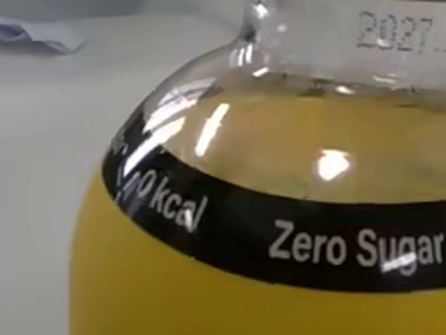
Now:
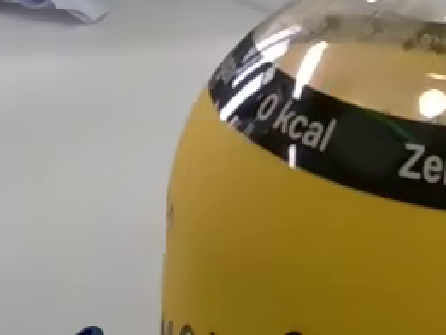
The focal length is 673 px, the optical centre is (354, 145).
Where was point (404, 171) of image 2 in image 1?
[273, 250]
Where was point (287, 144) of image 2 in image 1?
[162, 223]
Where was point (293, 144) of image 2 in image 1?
[166, 223]
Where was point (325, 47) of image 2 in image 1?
[204, 119]
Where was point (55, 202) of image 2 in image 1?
[30, 240]
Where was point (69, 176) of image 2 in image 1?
[44, 213]
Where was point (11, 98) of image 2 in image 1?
out of view
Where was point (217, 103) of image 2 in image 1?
[107, 176]
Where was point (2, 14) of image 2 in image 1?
out of view
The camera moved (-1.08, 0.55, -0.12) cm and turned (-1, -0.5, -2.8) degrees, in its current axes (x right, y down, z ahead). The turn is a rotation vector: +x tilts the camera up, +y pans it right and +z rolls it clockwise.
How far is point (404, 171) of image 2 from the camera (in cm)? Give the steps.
Match in image 1: (273, 250)
Lens distortion: small
Without the rotation = (273, 250) rotated by (1, 0.5, 2.8) degrees = (274, 234)
Shift in x = 274 - 404 = -130 px
Pixels from centre = 274 - 354 = -80 px
Depth = (focal length * move right - pixels from centre * move ahead) / shift = (673 * (-1.08) - (-80) * (-0.12)) / (-130) = (-726.84 - 9.6) / (-130) = -736.44 / (-130) = 5.7 cm
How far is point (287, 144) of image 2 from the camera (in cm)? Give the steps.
Match in image 1: (162, 223)
Lens distortion: small
Without the rotation = (162, 223) rotated by (1, 0.5, 2.8) degrees = (165, 202)
Shift in x = 165 - 287 = -122 px
Pixels from centre = 165 - 354 = -189 px
Depth = (focal length * move right - pixels from centre * move ahead) / shift = (673 * (-1.08) - (-189) * (-0.12)) / (-122) = (-726.84 - 22.68) / (-122) = -749.52 / (-122) = 6.1 cm
